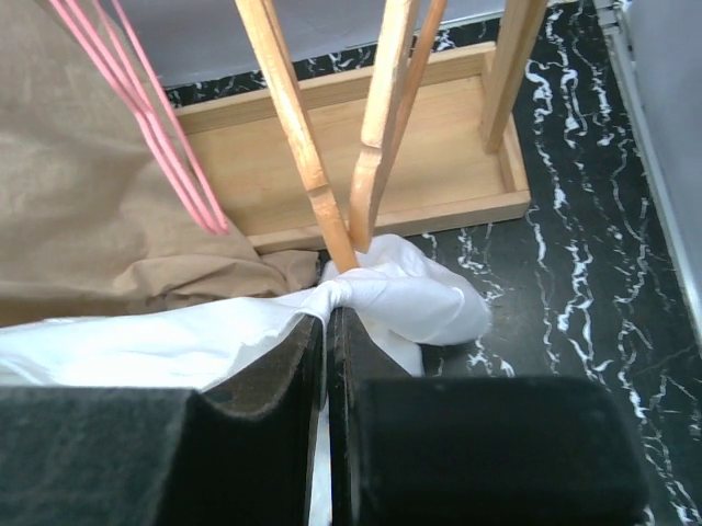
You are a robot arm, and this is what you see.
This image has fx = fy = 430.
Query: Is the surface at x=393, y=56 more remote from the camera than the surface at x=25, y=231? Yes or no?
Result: No.
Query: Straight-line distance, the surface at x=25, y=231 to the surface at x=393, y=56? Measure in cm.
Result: 36.5 cm.
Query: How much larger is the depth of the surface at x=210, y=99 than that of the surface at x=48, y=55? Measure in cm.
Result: 27.1 cm.
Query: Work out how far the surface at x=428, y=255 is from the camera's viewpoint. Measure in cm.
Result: 56.9 cm.
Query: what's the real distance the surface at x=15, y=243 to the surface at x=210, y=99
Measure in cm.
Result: 42.3 cm.
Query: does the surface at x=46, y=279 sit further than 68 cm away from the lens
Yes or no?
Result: No.
